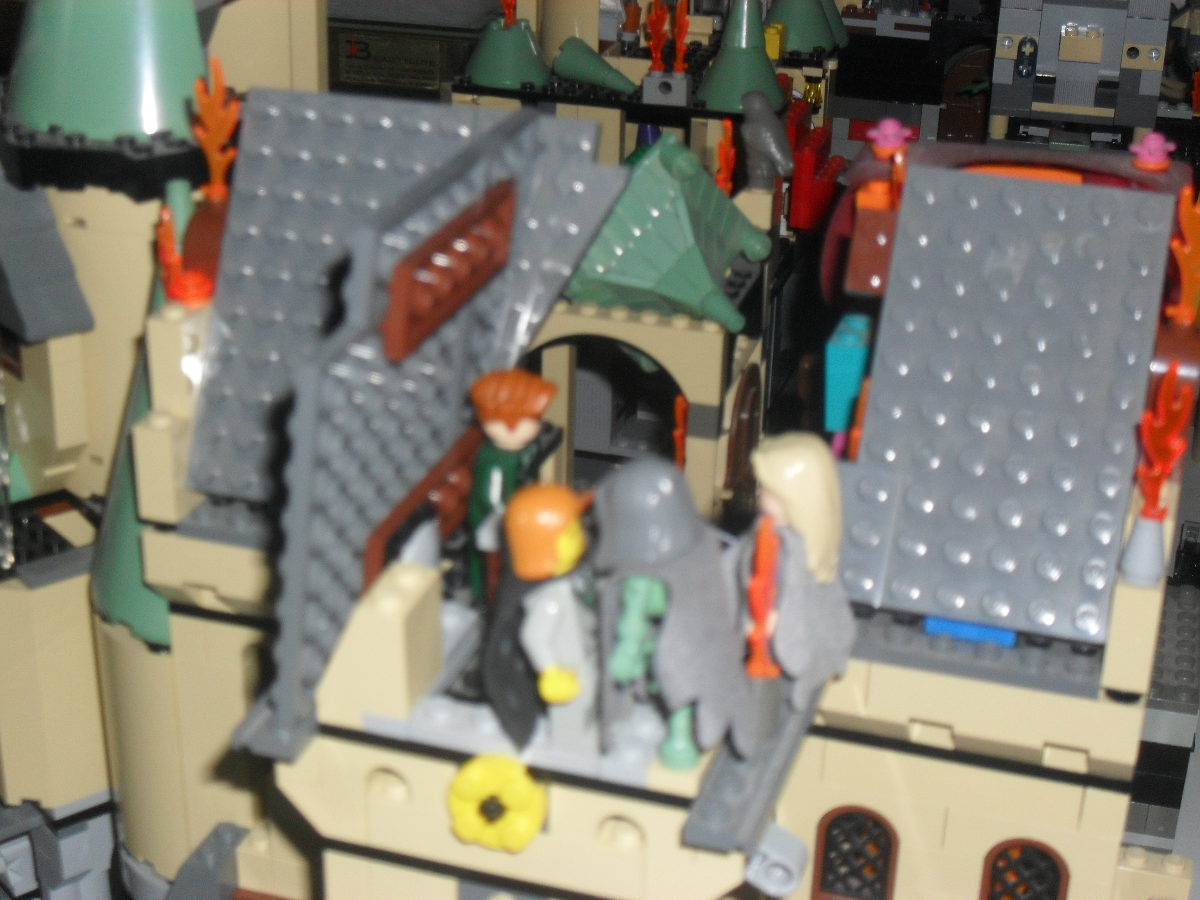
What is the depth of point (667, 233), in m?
0.489
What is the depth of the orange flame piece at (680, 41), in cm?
68.8
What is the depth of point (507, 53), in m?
0.702
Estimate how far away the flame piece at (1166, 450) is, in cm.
33.2
